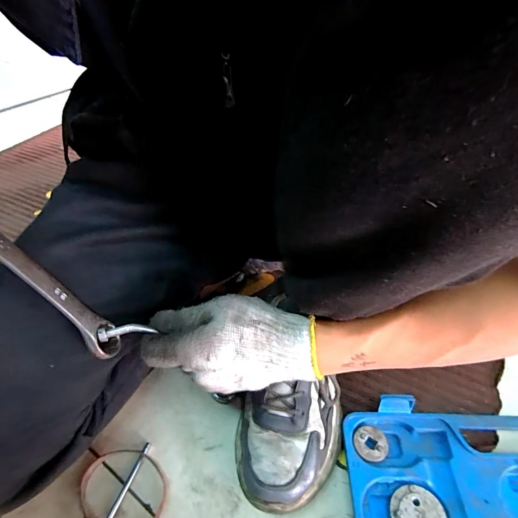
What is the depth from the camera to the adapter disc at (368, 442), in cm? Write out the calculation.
Opposite edges: (370, 425), (370, 463)
Physical size across the view ≈ 3.9 cm
Apparent size = 463 - 425 = 38 px
Focal length ≈ 340 px
Distance from the camera = focal length × physical size / apparent size = 340 × 3.9 / 38 = 34.9 cm
